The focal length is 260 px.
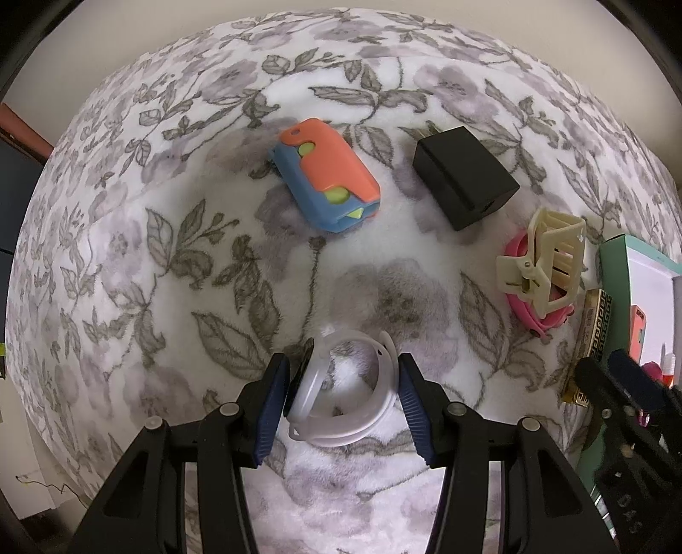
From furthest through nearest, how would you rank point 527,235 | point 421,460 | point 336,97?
point 336,97
point 421,460
point 527,235

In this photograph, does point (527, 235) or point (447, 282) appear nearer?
point (527, 235)

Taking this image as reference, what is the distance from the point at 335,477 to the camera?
0.404 feet

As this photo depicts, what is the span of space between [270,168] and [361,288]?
3.79 inches

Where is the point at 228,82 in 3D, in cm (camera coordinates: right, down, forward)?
(-10.5, -19.8, 17.0)

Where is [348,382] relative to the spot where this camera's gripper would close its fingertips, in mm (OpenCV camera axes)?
(5, 12, 0)

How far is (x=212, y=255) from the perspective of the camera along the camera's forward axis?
0.475ft

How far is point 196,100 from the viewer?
0.17 metres

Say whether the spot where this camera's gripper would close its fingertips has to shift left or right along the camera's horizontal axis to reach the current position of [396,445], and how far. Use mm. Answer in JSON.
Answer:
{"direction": "right", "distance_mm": 31}

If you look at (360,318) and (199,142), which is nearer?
(360,318)

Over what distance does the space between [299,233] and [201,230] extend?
0.07 meters

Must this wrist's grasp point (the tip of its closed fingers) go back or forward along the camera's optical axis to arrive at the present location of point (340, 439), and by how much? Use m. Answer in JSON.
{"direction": "back", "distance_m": 0.019}

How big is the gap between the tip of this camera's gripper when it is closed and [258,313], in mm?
50

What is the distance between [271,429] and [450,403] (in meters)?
0.06

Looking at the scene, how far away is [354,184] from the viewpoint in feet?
0.41

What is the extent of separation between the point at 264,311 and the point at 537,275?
5.49 inches

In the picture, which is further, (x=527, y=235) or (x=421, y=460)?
(x=421, y=460)

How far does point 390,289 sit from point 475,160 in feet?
0.28

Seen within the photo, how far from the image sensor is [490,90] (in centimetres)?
14.9

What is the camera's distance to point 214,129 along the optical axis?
0.527ft

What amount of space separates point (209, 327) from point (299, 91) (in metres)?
0.18

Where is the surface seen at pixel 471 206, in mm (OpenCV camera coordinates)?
(64, -42, 111)

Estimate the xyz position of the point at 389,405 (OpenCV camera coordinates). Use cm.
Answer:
(2.4, 5.5, 11.7)

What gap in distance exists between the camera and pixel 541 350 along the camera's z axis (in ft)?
0.41

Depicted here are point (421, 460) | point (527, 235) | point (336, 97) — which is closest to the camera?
point (527, 235)

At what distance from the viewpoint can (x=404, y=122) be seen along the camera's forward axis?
0.488ft

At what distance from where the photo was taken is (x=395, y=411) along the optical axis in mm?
127
